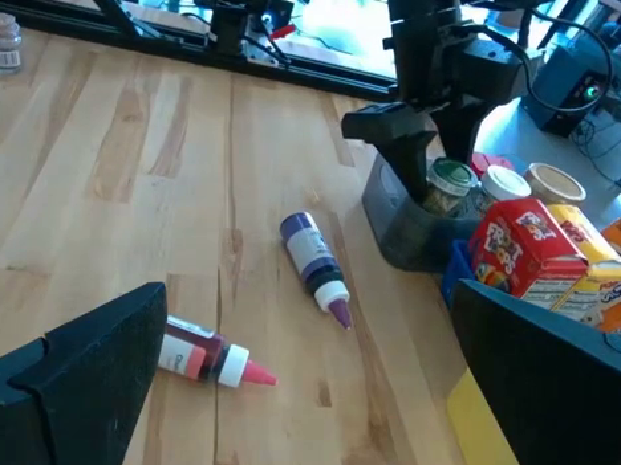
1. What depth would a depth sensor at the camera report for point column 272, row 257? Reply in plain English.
The camera is 0.412 metres from point column 272, row 257.
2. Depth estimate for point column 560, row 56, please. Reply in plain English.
I'd estimate 3.307 metres.
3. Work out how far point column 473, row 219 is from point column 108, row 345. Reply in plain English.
Looks like 0.389 metres.
